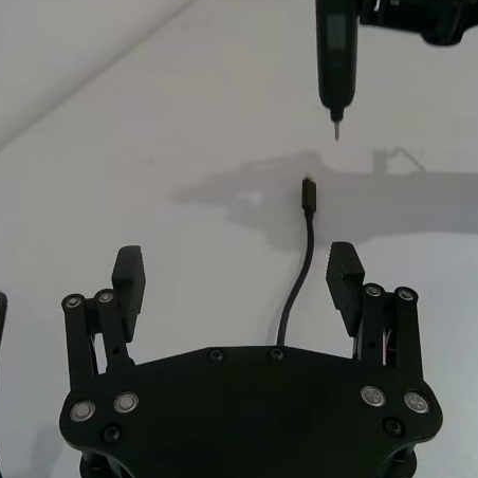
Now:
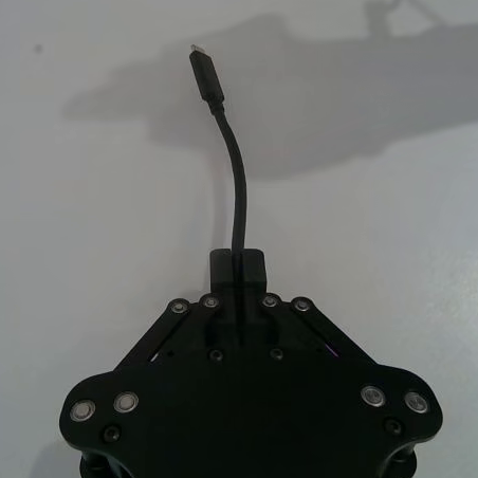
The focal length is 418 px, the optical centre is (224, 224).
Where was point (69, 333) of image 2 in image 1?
[148, 338]
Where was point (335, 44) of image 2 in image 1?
[348, 176]
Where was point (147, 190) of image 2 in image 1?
[212, 255]
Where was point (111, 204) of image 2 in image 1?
[187, 261]
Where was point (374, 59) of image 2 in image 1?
[373, 188]
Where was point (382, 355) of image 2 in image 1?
hidden
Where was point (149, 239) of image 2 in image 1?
[209, 286]
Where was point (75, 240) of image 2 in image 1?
[161, 280]
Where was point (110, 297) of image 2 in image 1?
[178, 319]
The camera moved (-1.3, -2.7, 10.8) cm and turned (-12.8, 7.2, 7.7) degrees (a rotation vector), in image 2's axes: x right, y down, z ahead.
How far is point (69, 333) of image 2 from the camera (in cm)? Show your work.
Same point in image 1: (148, 338)
Lens distortion: small
Corrected for the turn = (148, 338) rotated by (12.8, -7.2, -7.7) degrees = (106, 256)
Shift in y = 256 - 333 = -77 px
Pixels from centre = 256 - 224 = 32 px
Depth = (focal length * move down - pixels from centre * move ahead) / shift = (418 * (-2.7) - 32 * 10.8) / (-77) = (-1128.6 - 345.6) / (-77) = -1474.2 / (-77) = 19.1 cm
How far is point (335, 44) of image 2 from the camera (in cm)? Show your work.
Same point in image 1: (348, 176)
Lens distortion: small
Corrected for the turn = (348, 176) rotated by (12.8, -7.2, -7.7) degrees = (284, 67)
Shift in x = 284 - 335 = -51 px
Pixels from centre = 284 - 224 = 60 px
Depth = (focal length * move right - pixels from centre * move ahead) / shift = (418 * (-1.3) - 60 * 10.8) / (-51) = (-543.4 - 648) / (-51) = -1191.4 / (-51) = 23.4 cm
